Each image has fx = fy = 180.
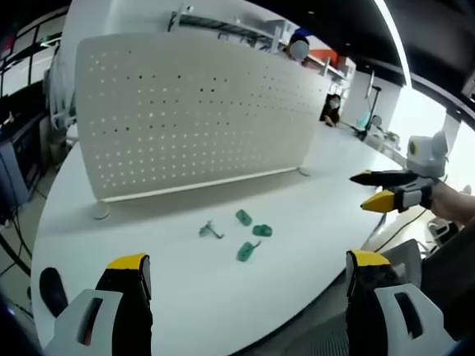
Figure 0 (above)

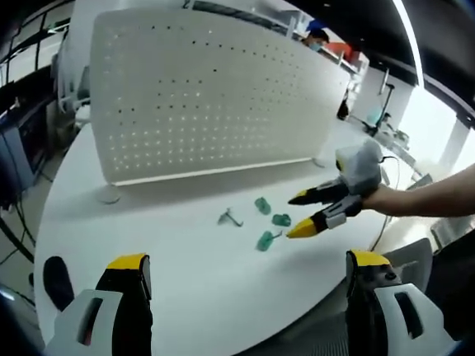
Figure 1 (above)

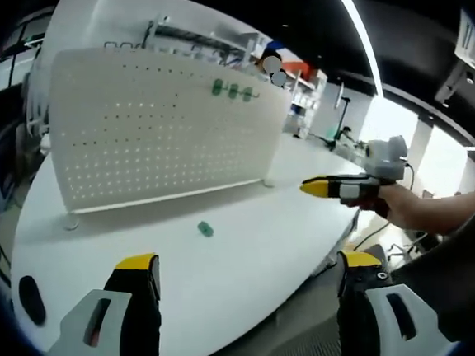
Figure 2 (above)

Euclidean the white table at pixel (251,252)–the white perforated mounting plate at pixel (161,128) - 35.2 cm
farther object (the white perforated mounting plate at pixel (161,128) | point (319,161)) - point (319,161)
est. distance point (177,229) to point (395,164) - 45.8 cm
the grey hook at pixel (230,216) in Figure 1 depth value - 35.1 cm
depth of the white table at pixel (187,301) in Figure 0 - 22.4 cm
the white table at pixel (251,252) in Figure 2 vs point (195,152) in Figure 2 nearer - the white table at pixel (251,252) in Figure 2
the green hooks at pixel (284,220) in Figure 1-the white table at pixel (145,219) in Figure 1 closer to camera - the white table
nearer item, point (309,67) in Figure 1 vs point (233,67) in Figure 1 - point (233,67) in Figure 1
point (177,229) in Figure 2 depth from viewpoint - 38.7 cm
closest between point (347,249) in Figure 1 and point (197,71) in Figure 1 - point (197,71) in Figure 1
